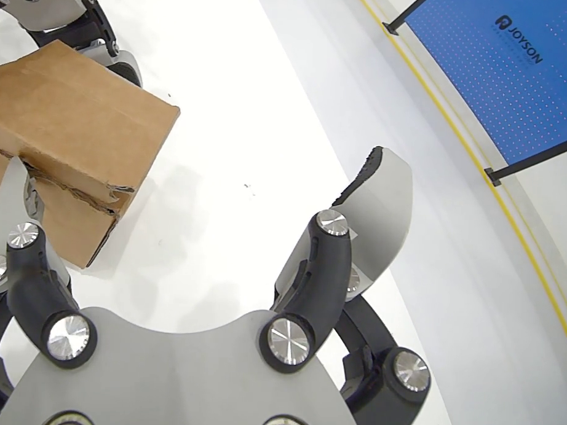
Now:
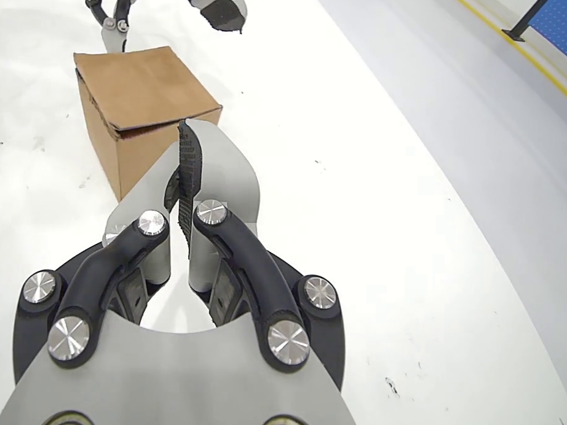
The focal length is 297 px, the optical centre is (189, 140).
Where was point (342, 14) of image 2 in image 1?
out of view
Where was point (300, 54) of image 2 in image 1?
[231, 48]
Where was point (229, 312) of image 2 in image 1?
on the gripper
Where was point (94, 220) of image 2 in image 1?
out of view
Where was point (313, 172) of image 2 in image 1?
[243, 196]
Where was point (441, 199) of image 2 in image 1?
hidden
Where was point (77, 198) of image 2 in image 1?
out of view
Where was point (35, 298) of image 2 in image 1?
on the gripper
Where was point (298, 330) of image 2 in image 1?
on the gripper
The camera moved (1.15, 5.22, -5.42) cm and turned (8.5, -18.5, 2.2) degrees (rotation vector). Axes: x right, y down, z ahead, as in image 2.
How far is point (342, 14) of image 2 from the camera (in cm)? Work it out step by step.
In image 1: out of view, so can't triangulate
Depth ≈ 189.6 cm
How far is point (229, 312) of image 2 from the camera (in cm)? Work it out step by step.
In image 1: it moves with the camera, so can't triangulate
Depth ≈ 7.8 cm
